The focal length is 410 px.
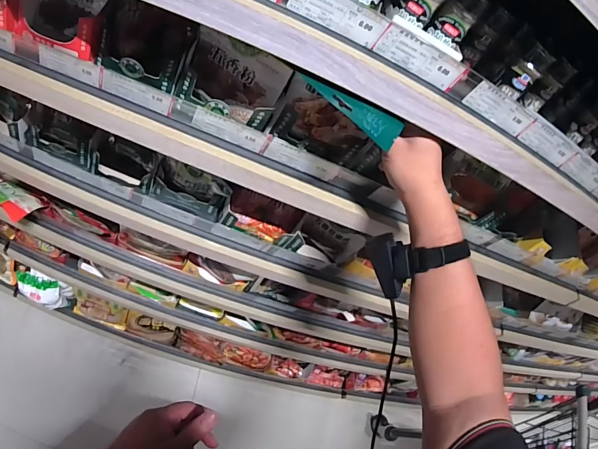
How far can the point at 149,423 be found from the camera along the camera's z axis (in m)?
0.365

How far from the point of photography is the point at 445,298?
40.7 cm

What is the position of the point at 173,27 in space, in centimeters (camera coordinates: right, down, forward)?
(-16.0, -24.8, 45.9)

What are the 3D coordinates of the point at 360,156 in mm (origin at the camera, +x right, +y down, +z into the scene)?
(82, -90, 536)

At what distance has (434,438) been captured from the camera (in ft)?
1.142

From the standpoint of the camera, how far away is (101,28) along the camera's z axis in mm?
396

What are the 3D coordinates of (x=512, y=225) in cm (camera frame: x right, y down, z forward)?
(36.4, 1.1, 63.1)

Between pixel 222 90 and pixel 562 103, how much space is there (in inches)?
18.23

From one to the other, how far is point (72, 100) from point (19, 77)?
0.088 metres

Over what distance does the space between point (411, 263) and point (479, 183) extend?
228 mm

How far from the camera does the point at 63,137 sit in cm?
58.3

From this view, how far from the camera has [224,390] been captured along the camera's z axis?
1.386 m

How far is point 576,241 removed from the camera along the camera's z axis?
70.2 centimetres

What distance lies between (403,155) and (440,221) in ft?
0.264

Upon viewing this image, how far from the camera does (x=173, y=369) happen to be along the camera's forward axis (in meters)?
1.360

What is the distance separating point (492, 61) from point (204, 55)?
345mm

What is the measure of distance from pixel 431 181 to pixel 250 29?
0.792 feet

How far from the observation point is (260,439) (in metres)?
1.388
